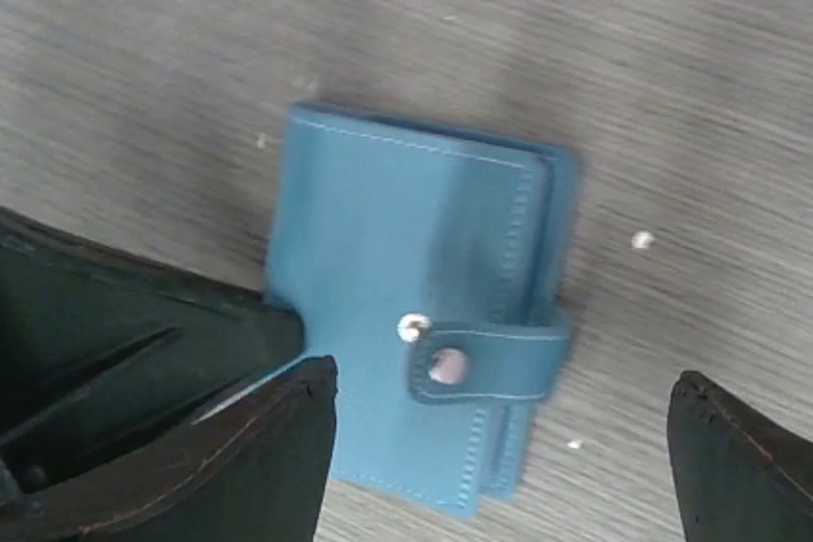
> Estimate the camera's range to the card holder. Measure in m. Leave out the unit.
0.191
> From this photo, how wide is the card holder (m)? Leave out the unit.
0.083
